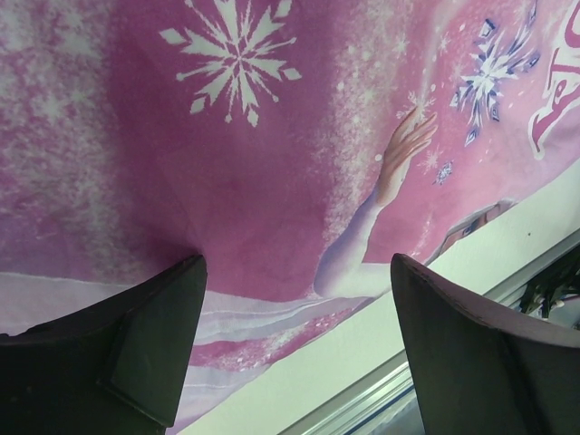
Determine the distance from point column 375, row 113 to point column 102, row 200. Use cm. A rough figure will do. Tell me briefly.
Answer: Looks like 10 cm.
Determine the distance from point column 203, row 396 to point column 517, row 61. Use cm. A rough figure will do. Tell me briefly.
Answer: Looks like 24 cm.
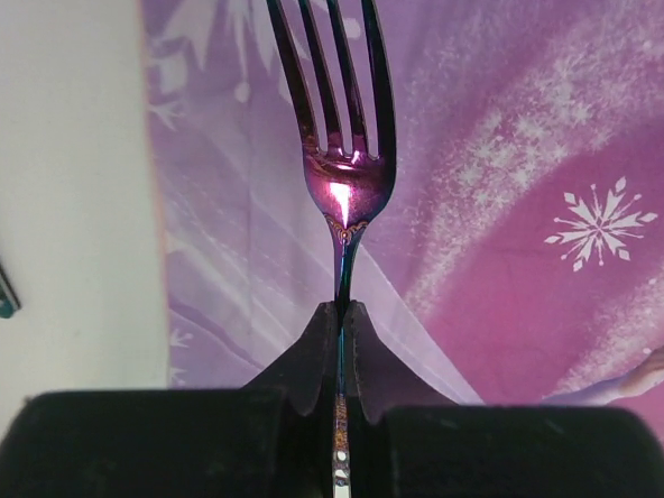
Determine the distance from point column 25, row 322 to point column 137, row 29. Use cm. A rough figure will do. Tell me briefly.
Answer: Looks like 19 cm.
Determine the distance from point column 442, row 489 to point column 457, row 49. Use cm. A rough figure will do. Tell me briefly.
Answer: Looks like 17 cm.
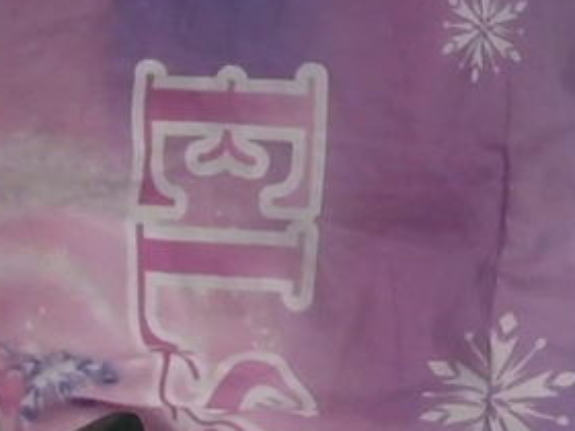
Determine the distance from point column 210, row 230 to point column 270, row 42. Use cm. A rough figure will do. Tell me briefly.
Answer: Looks like 8 cm.
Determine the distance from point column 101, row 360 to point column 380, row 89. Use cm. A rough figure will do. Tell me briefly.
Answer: Looks like 17 cm.
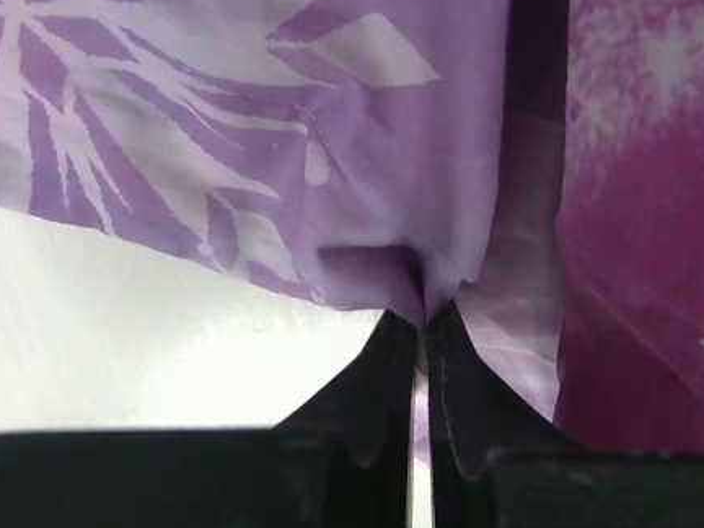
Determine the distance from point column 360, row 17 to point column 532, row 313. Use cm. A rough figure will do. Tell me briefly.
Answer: Looks like 7 cm.
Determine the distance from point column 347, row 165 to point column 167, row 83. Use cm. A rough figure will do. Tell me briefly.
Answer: Looks like 3 cm.
